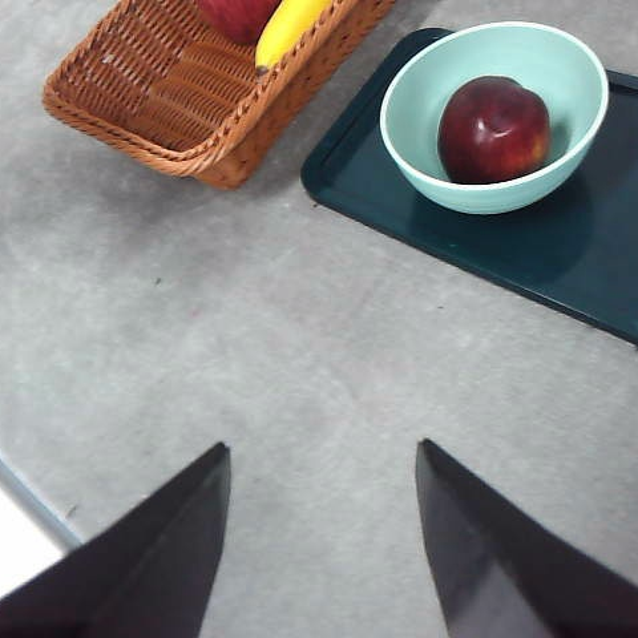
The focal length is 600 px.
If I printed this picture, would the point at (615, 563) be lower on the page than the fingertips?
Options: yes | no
yes
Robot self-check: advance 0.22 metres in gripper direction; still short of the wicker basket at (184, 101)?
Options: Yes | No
Yes
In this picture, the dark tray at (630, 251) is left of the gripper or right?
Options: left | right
right
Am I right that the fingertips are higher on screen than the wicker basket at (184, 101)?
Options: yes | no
no
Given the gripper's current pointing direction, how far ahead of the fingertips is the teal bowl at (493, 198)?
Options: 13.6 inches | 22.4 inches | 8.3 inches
8.3 inches
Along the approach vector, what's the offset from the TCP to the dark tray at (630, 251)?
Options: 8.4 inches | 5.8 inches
8.4 inches
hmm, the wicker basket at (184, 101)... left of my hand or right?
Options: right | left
left
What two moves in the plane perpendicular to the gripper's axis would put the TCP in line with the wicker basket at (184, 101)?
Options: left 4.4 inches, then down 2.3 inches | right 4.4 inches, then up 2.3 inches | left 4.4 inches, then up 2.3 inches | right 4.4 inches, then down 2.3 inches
left 4.4 inches, then up 2.3 inches
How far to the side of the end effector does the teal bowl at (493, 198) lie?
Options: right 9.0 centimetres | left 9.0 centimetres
right 9.0 centimetres
